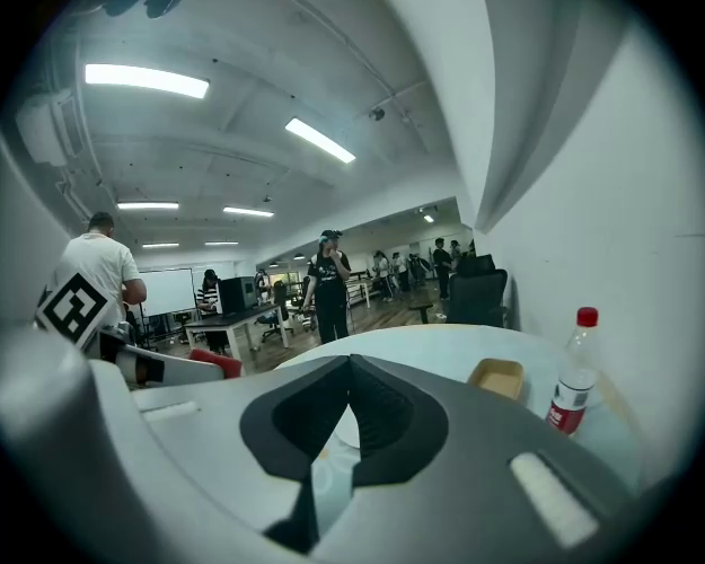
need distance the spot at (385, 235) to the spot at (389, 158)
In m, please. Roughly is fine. approx. 2.57 m
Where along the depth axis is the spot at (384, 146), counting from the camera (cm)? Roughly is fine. approx. 245 cm
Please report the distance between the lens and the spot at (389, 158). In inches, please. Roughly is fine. approx. 112 in
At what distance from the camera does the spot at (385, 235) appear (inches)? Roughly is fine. approx. 205 in
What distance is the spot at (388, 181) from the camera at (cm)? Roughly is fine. approx. 316 cm
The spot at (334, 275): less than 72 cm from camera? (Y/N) N
